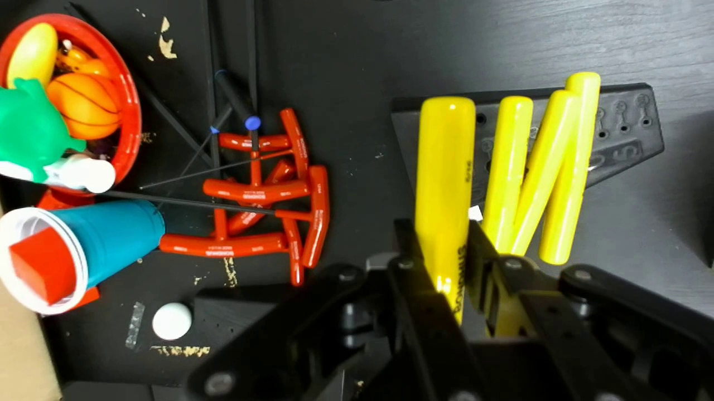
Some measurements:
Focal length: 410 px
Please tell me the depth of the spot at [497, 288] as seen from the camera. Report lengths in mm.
Approx. 122 mm.
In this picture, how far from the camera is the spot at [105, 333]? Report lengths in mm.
Approx. 525 mm.
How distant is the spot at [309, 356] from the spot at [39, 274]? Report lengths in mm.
Approx. 353 mm.
